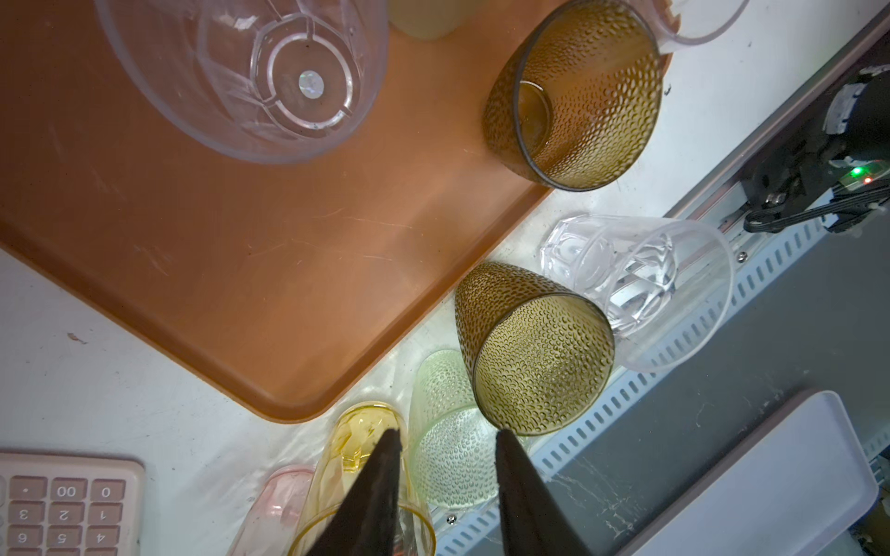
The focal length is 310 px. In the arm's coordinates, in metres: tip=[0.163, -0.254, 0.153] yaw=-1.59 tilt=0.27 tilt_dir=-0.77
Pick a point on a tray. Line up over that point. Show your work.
Tray: at (217, 241)
Going straight down, the gripper lands at: (406, 293)
Offset right in the image: about -0.117 m
Offset up in the image: about 0.040 m
Image right, in the arm's axes = (cos(yaw), sin(yaw)) = (cos(-1.59), sin(-1.59)) = (-0.019, -1.000)
Image up, in the arm's axes = (-sin(yaw), cos(yaw)) = (1.000, -0.019)
Move = offset right * image right + offset up * image up = -0.117 * (-0.019, -1.000) + 0.040 * (1.000, -0.019) = (0.042, 0.116) m
Goal = tip + move = (0.163, -0.254) + (0.042, 0.116) = (0.205, -0.138) m
Distance to move = sqrt(0.042^2 + 0.116^2) = 0.123 m
Lined up already (within 0.02 m)? 0.123 >= 0.02, so no
